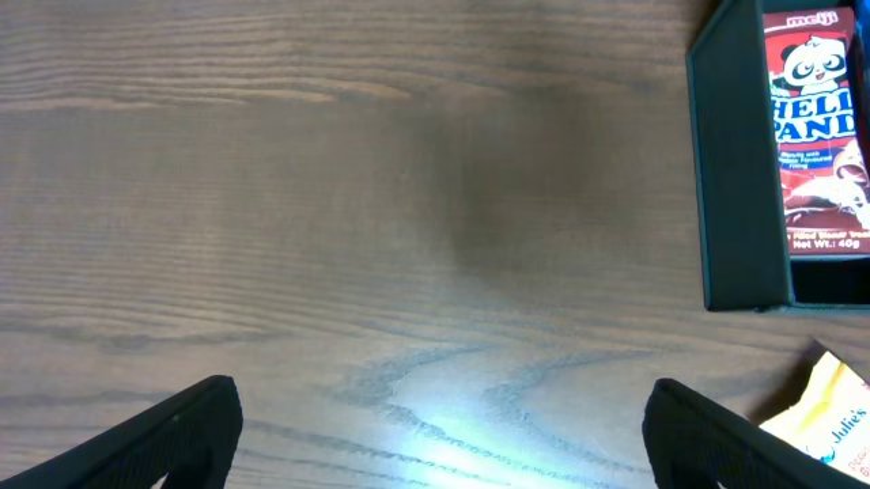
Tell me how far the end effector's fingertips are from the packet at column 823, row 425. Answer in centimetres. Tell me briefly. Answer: Estimated at 27.4 centimetres.
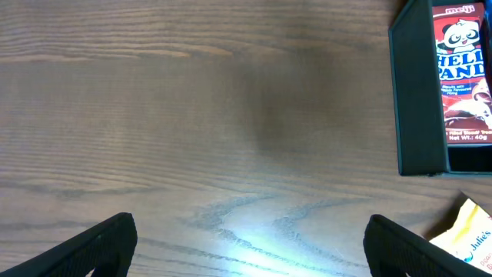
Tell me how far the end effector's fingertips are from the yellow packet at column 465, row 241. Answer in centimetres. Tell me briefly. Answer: Estimated at 27.5 centimetres.
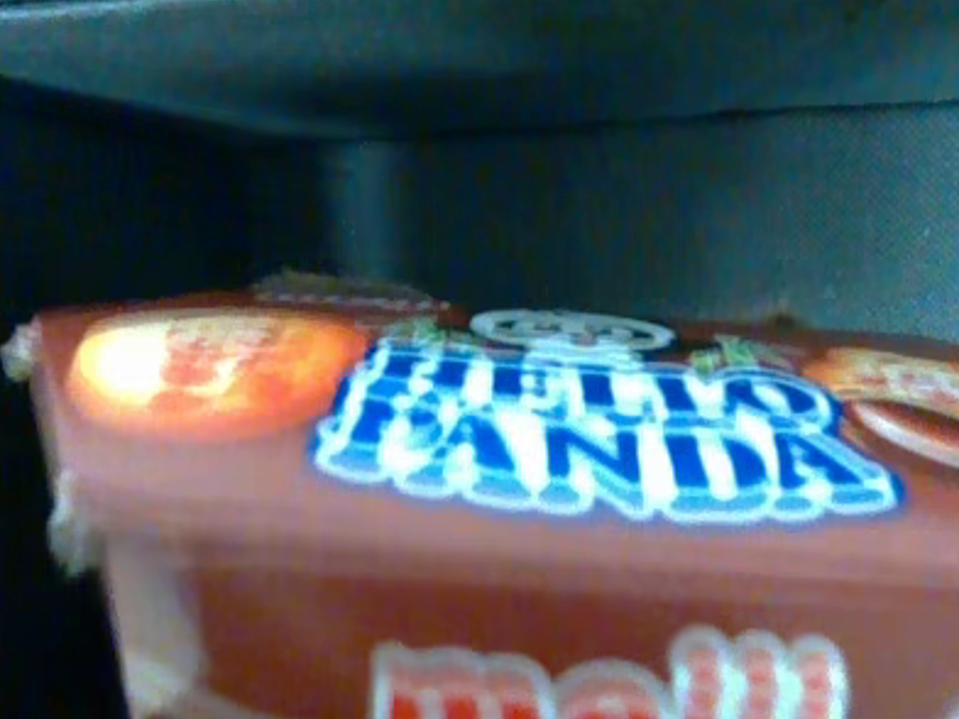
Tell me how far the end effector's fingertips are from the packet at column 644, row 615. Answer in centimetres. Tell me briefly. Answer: Estimated at 5.0 centimetres.
